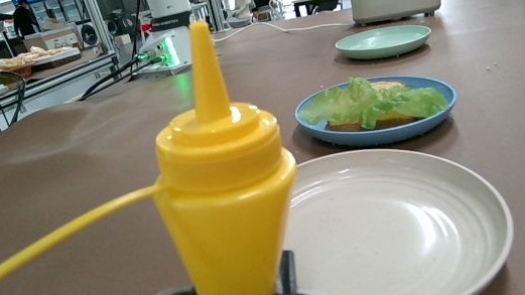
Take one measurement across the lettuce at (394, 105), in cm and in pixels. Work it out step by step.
Physical span ≈ 15.1 cm
Edges: (313, 98), (440, 110)
Span in the image = √((440 - 313)² + (110 - 98)²) = 128 px
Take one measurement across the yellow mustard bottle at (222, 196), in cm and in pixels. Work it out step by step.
Physical span ≈ 3.7 cm
Edges: (156, 195), (288, 198)
Span in the image = √((288 - 156)² + (198 - 195)²) = 132 px
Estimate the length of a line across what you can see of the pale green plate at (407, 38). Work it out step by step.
Physical span ≈ 19.2 cm
Edges: (338, 51), (430, 34)
Span in the image = √((430 - 338)² + (51 - 34)²) = 94 px
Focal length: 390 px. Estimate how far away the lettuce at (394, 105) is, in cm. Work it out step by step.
Depth = focal length × physical span / span in the image = 390 × 15.1 / 128 = 46.0 cm
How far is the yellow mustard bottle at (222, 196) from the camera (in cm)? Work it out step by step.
Depth = focal length × physical span / span in the image = 390 × 3.7 / 132 = 10.9 cm
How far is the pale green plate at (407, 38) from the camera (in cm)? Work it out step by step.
Depth = focal length × physical span / span in the image = 390 × 19.2 / 94 = 79.7 cm
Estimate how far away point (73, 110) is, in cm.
89.8
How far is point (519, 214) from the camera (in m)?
0.29
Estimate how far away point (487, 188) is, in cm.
28.1
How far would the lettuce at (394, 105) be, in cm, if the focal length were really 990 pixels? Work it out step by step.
Depth = focal length × physical span / span in the image = 990 × 15.1 / 128 = 116.8 cm
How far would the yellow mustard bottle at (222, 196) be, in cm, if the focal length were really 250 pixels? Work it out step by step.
Depth = focal length × physical span / span in the image = 250 × 3.7 / 132 = 7.0 cm
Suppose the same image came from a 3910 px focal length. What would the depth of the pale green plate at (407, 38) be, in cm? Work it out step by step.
Depth = focal length × physical span / span in the image = 3910 × 19.2 / 94 = 798.6 cm
